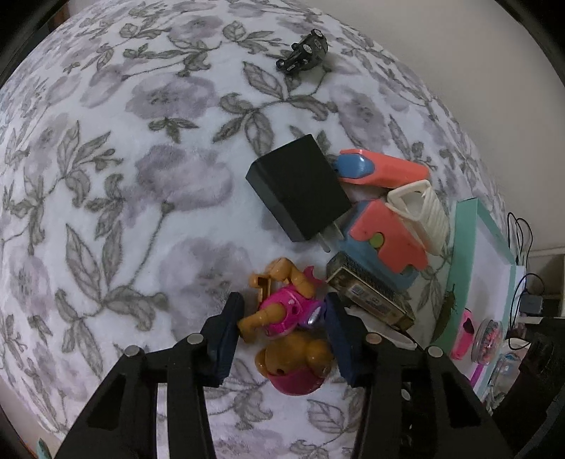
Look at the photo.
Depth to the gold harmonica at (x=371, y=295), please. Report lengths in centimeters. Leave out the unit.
12.1
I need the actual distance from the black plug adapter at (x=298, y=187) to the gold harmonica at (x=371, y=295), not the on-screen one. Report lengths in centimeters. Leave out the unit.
7.6
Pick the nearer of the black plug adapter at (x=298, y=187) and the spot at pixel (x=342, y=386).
black plug adapter at (x=298, y=187)
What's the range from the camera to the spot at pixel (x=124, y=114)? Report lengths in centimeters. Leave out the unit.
10.9
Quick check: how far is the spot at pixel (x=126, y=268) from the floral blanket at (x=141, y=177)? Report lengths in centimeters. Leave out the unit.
5.7
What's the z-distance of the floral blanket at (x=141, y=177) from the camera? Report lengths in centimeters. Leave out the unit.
11.2
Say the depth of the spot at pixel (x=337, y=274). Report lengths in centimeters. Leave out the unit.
12.0
